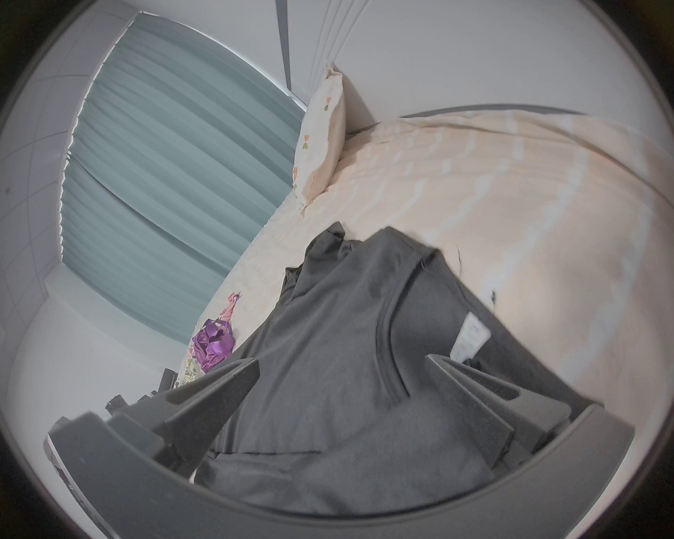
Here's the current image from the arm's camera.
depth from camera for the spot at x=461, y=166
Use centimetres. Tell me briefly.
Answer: Seen from the camera, the spot at x=461, y=166 lies at a depth of 18.1 centimetres.
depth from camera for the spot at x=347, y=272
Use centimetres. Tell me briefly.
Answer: Seen from the camera, the spot at x=347, y=272 lies at a depth of 20.5 centimetres.
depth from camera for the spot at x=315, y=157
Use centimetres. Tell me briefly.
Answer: Seen from the camera, the spot at x=315, y=157 lies at a depth of 45.8 centimetres.
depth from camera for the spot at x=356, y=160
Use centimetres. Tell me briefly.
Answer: Seen from the camera, the spot at x=356, y=160 lies at a depth of 46.6 centimetres.
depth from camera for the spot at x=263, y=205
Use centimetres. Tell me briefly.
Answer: Seen from the camera, the spot at x=263, y=205 lies at a depth of 142.8 centimetres.
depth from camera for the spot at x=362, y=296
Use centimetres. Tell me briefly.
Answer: Seen from the camera, the spot at x=362, y=296 lies at a depth of 17.7 centimetres.
